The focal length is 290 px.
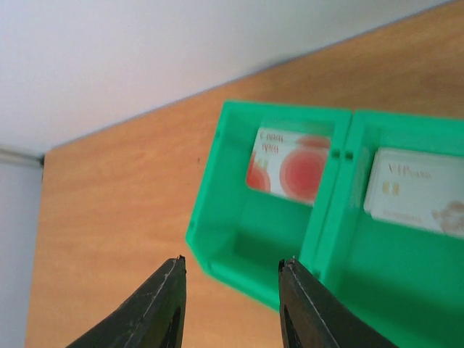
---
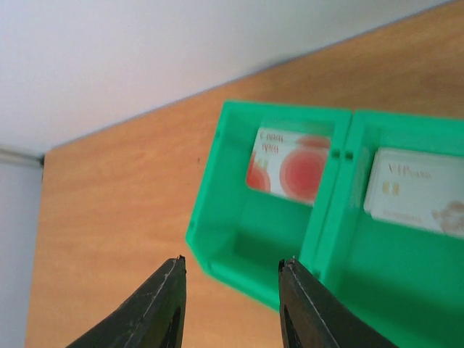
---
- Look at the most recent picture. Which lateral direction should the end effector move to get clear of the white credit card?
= left
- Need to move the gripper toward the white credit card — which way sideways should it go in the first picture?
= right
